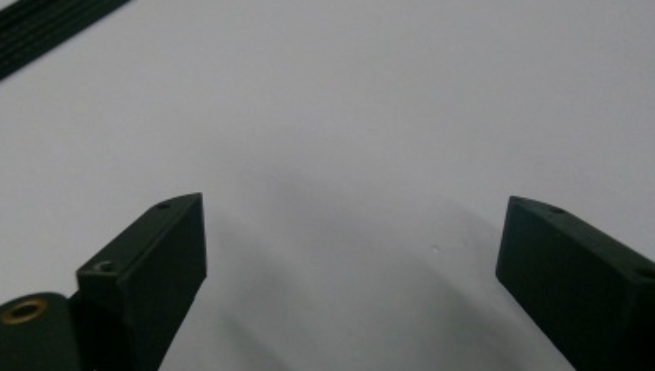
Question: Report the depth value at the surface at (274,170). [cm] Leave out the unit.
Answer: 13.5

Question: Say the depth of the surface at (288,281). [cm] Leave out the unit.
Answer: 11.7

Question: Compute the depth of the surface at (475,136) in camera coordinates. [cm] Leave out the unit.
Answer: 14.5

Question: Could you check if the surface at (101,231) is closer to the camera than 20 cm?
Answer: Yes.

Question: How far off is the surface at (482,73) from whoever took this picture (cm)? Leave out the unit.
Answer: 16.1

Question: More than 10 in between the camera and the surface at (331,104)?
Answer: No.

